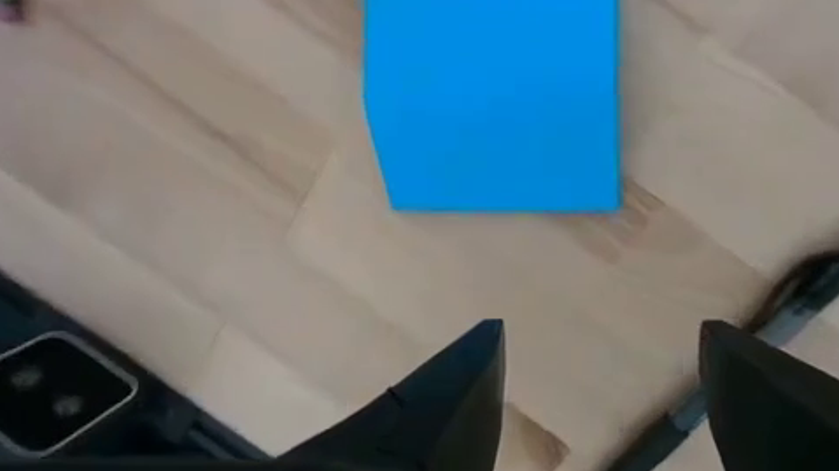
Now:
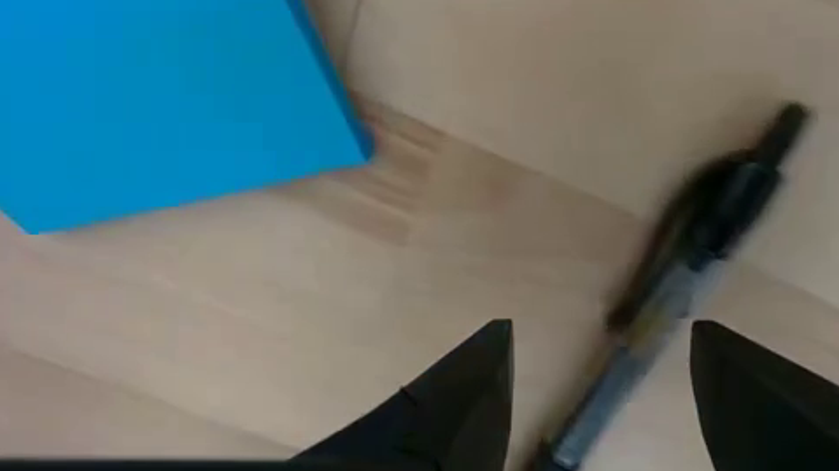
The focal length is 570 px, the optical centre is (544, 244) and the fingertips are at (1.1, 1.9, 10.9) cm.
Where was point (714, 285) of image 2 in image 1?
[802, 329]
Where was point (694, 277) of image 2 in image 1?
[793, 322]
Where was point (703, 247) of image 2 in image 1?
[801, 304]
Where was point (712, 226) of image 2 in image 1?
[808, 292]
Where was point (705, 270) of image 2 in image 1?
[800, 318]
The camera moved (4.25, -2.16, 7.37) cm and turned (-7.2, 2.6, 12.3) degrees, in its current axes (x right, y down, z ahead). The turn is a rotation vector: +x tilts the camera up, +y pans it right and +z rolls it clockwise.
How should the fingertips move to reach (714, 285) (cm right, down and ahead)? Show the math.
Match in image 1: (802, 329)
Lens distortion: small
With the camera's turn undone = (802, 329) rotated by (7.2, -2.6, -12.3) degrees = (775, 204)
Disparity in y = 204 - 285 = -81 px
Pixels from centre = 204 - 244 = -40 px
Depth = (focal length × move down - pixels from centre × move ahead) / disparity = (570 × (-2.16) - (-40) × 7.37) / (-81) = (-1231.2 - (-294.8)) / (-81) = -936.4 / (-81) = 11.6 cm
Right of the camera = (x - centre x) × depth / focal length = (714 - 544) × 11.6 / 570 = 3.5 cm
Down from the camera = (y - centre y) × depth / focal length = (285 - 244) × 11.6 / 570 = 0.8 cm
From the fingertips = (right, down, depth) - fingertips = (3.5, 0.8, 11.6) - (1.1, 1.9, 10.9) = (2.4, -1.1, 0.7) cm
Would closing now pinch that exact spot? maybe
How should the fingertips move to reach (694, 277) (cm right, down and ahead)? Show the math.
Match in image 1: (793, 322)
Lens distortion: small
With the camera's turn undone = (793, 322) rotated by (7.2, -2.6, -12.3) degrees = (765, 199)
Disparity in y = 199 - 277 = -78 px
Pixels from centre = 199 - 244 = -45 px
Depth = (focal length × move down - pixels from centre × move ahead) / disparity = (570 × (-2.16) - (-45) × 7.37) / (-78) = (-1231.2 - (-331.65)) / (-78) = -899.55 / (-78) = 11.5 cm
Right of the camera = (x - centre x) × depth / focal length = (694 - 544) × 11.5 / 570 = 3.0 cm
Down from the camera = (y - centre y) × depth / focal length = (277 - 244) × 11.5 / 570 = 0.7 cm
From the fingertips = (right, down, depth) - fingertips = (3.0, 0.7, 11.5) - (1.1, 1.9, 10.9) = (1.9, -1.2, 0.6) cm
Would closing now pinch that exact spot? maybe
